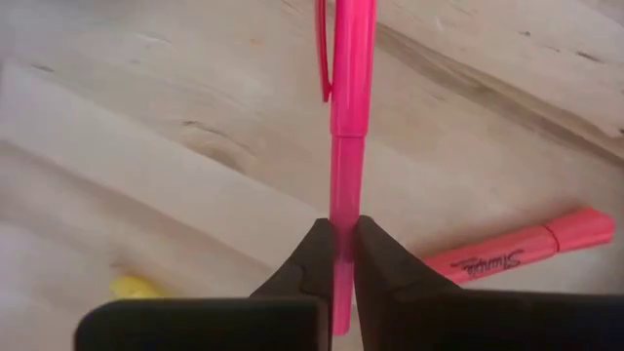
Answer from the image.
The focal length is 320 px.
<question>hey which is further back, the pink marker at (348, 118) or the point at (561, 86)
Use a full sentence.</question>
<answer>Given the pink marker at (348, 118) and the point at (561, 86), the farther one from the lens is the point at (561, 86).</answer>
<question>Tell me the distance between the point at (179, 270) and the point at (561, 86). A rough figure will do. Use a full sentence.</question>
<answer>Going straight from the point at (179, 270) to the point at (561, 86) covers 225 mm.</answer>
<question>Does the point at (512, 226) sit beyond the 240 mm mark from the camera?</question>
<answer>no</answer>
<question>the camera and the point at (191, 168) less than 80 mm apart?</question>
<answer>no</answer>
